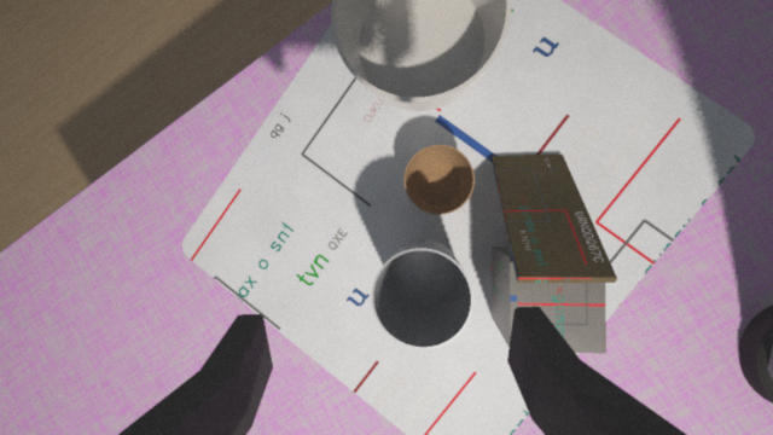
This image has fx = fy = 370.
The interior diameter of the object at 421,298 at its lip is 6.2cm.
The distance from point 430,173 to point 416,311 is 11.9cm.
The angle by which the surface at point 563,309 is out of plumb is 90°.
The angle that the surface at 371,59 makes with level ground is 0°.
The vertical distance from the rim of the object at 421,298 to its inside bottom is 9.5cm.
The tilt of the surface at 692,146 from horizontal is 0°.
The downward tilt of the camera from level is 83°.
